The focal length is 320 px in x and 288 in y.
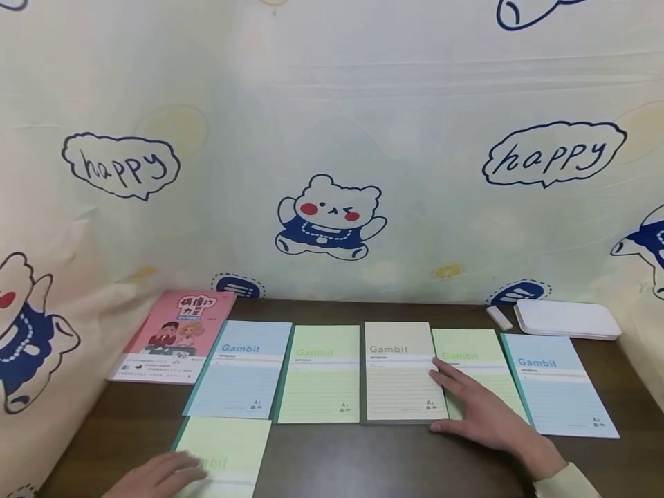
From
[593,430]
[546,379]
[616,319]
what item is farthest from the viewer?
[616,319]

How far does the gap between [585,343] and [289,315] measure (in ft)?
2.128

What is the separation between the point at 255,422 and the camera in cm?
56.6

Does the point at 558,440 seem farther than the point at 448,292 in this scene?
No

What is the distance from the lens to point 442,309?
2.505 feet

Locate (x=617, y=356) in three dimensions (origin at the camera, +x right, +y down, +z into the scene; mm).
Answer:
(583, 245, 608)

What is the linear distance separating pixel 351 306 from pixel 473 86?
559mm

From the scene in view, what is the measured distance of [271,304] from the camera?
79.0 cm

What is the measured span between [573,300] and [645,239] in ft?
0.687

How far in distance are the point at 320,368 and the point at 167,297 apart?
42.5 centimetres

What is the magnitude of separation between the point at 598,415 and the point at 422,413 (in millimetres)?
316

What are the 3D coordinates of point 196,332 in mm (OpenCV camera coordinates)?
(-283, 196, 723)

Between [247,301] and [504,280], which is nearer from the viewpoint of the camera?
[504,280]

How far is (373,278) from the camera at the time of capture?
68.0cm

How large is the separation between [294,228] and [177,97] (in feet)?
0.875

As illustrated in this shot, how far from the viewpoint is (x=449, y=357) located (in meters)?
0.636

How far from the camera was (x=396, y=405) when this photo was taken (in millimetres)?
553

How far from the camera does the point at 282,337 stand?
70.0 centimetres

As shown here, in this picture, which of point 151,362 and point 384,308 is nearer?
point 151,362

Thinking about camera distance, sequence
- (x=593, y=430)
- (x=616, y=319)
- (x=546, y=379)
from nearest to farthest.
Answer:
(x=593, y=430) → (x=546, y=379) → (x=616, y=319)

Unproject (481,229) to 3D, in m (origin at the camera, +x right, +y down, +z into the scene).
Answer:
(0.269, -0.038, 0.557)

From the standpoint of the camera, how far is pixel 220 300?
2.589 ft

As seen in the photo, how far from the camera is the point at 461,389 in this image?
51.5 centimetres
